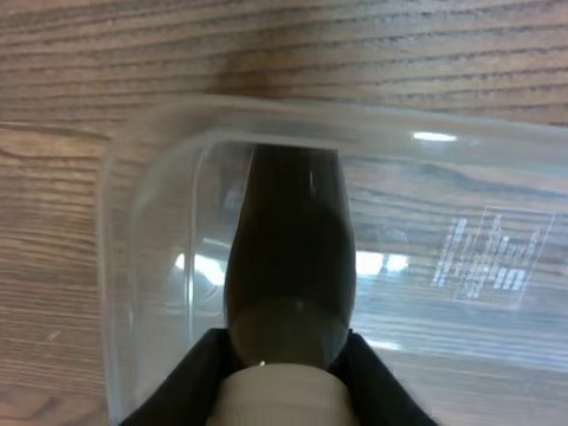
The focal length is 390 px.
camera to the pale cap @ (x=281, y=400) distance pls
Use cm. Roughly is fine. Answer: 6 cm
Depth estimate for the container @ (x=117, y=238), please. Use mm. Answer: 182 mm
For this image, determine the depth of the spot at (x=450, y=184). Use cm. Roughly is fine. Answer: 16 cm
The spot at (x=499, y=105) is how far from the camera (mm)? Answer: 147 mm
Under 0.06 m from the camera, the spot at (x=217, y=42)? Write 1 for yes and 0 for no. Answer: 0
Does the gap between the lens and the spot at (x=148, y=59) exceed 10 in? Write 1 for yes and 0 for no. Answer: 0
